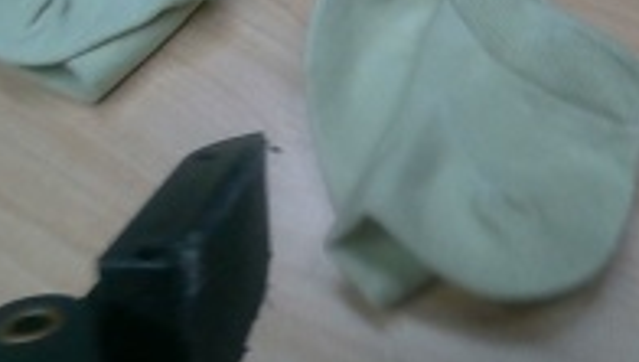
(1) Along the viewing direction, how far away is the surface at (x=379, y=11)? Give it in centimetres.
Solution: 19.7cm
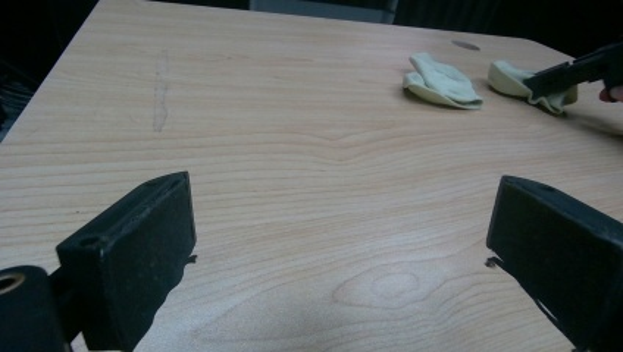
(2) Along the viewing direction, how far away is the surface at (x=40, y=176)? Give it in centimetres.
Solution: 16.6cm
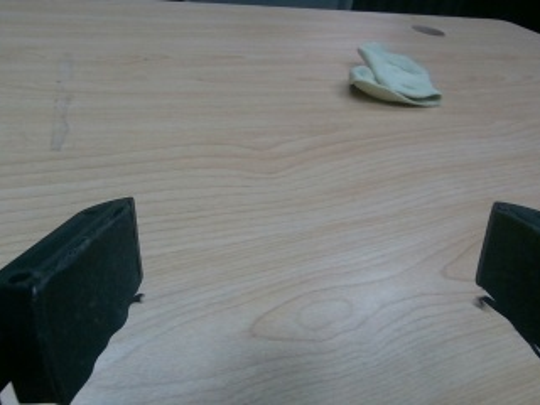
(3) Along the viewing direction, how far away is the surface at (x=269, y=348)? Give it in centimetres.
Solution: 13.7cm
